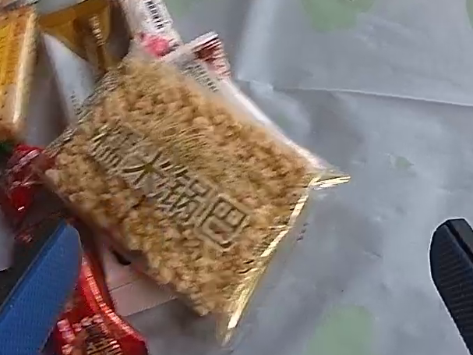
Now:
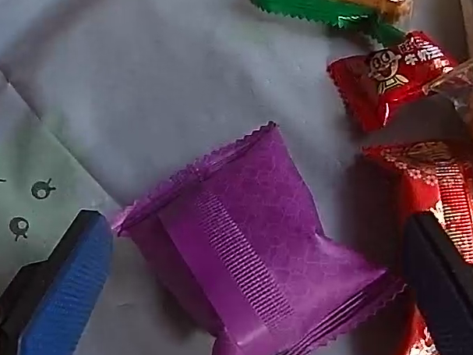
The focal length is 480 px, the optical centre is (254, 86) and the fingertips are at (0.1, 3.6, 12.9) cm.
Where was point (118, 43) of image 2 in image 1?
out of view
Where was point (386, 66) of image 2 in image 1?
[7, 179]
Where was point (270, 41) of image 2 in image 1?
out of view
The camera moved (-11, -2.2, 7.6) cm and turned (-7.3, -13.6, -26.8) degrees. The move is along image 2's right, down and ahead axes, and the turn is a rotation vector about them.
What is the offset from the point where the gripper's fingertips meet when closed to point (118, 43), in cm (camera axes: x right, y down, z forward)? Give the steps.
Match in image 1: out of view, so can't triangulate
Depth by eye ≈ 17.1 cm
Right of the camera ≈ -5.0 cm
Down from the camera ≈ -1.6 cm
Offset = (right, down, depth) - fingertips = (-5.0, -1.6, 17.1) - (0.1, 3.6, 12.9) = (-5.1, -5.2, 4.2) cm
Between the fingers? no
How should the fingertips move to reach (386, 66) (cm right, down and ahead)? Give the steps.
Match in image 1: (7, 179)
Lens distortion: too large to triangulate
Depth by eye ≈ 14.9 cm
Right of the camera = (x - centre x) · depth / focal length = (386 - 254) · 14.9 / 480 = 4.1 cm
Down from the camera = (y - centre y) · depth / focal length = (66 - 86) · 14.9 / 480 = -0.6 cm
Offset = (right, down, depth) - fingertips = (4.1, -0.6, 14.9) - (0.1, 3.6, 12.9) = (4.0, -4.2, 2.0) cm
Between the fingers? no
